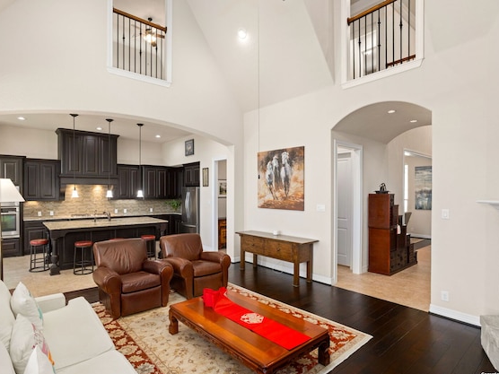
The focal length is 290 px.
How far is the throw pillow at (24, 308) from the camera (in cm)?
218.8
